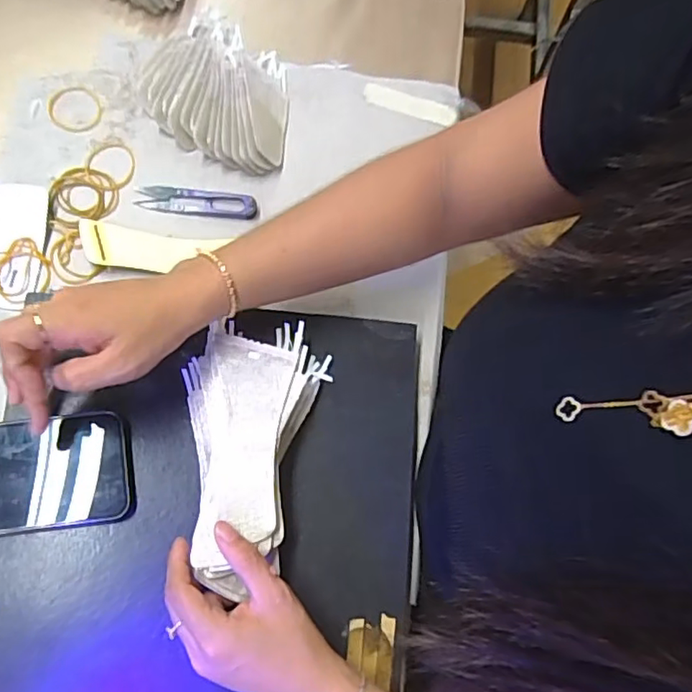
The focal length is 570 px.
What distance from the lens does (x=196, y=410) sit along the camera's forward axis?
40.2 centimetres

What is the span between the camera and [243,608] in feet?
1.053

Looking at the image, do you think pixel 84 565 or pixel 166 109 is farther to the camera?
pixel 166 109

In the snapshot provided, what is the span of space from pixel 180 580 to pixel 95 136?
389 millimetres

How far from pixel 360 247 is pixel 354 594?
0.242 meters

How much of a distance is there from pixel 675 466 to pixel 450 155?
0.810 feet

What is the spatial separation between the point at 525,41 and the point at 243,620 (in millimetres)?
1508

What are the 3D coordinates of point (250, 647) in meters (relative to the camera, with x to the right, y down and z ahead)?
(-0.056, 0.176, 0.302)

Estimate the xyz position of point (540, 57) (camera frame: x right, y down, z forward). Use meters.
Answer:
(0.374, -0.570, 1.422)

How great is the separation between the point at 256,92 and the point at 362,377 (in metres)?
0.265

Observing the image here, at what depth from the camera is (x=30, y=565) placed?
13.86 inches

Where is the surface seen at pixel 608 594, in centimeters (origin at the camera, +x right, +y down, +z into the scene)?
(9.2, 9.2, 21.3)

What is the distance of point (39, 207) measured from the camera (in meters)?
0.463

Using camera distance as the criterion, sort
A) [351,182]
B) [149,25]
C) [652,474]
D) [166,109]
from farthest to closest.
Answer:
[149,25]
[166,109]
[351,182]
[652,474]

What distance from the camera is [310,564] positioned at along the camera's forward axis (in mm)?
386

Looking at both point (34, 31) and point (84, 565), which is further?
point (34, 31)

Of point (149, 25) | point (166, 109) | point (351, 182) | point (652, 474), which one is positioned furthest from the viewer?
point (149, 25)

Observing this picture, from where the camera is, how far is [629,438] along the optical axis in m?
0.231

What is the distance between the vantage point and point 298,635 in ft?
1.041

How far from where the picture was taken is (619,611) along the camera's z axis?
20.5cm

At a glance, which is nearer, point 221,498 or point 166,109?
point 221,498

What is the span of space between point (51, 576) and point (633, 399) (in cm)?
36.1

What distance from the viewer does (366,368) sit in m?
0.452
